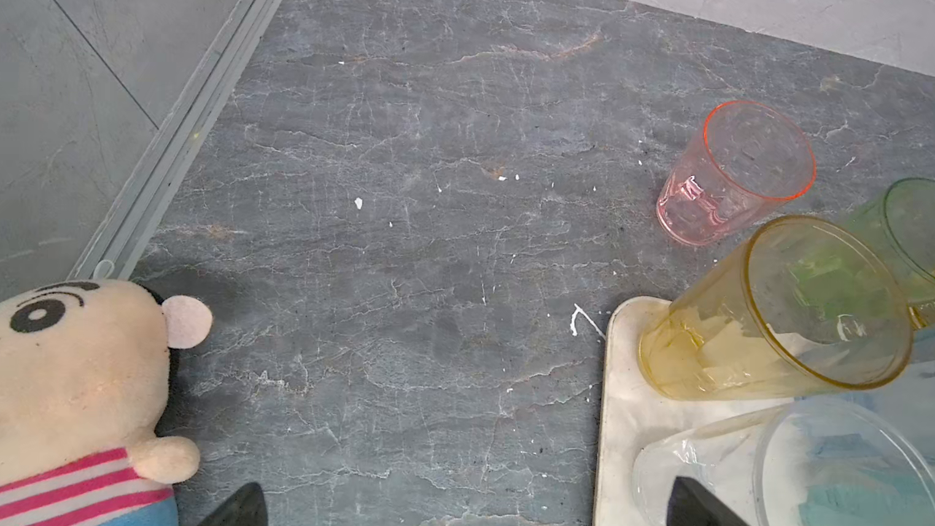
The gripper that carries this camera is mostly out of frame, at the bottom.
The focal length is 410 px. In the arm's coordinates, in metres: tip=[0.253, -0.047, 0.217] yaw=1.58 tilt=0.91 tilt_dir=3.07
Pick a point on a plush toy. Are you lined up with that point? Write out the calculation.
Plush toy: pixel (31, 402)
Going straight down, the gripper lands at: (441, 494)
Gap right in the image ≈ -0.204 m
Gap up in the image ≈ 0.040 m
Image right, in the arm's axes = (cos(yaw), sin(yaw)) = (cos(1.58), sin(1.58)) = (-0.009, 1.000)
Image up, in the arm's axes = (-sin(yaw), cos(yaw)) = (-1.000, -0.009)
Move = gap right · image right + gap up · image up = -0.204 · (-0.009, 1.000) + 0.040 · (-1.000, -0.009) = (-0.038, -0.204) m
New position = tip + move = (0.253, -0.047) + (-0.038, -0.204) = (0.215, -0.251) m
Distance to move = √((-0.038)² + (-0.204)²) = 0.208 m
Lined up (within 0.02 m)? 0.208 ≥ 0.02, so no
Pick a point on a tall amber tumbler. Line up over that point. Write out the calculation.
Tall amber tumbler: pixel (804, 289)
Going straight down, the gripper lands at: (441, 494)
Gap right in the image ≈ 0.204 m
Gap up in the image ≈ 0.100 m
Image right, in the arm's axes = (cos(yaw), sin(yaw)) = (cos(1.58), sin(1.58)) = (-0.009, 1.000)
Image up, in the arm's axes = (-sin(yaw), cos(yaw)) = (-1.000, -0.009)
Move = gap right · image right + gap up · image up = 0.204 · (-0.009, 1.000) + 0.100 · (-1.000, -0.009) = (-0.102, 0.203) m
New position = tip + move = (0.253, -0.047) + (-0.102, 0.203) = (0.151, 0.156) m
Distance to move = √((-0.102)² + 0.203²) = 0.227 m
Lined up already (within 0.02 m)? 0.227 ≥ 0.02, so no
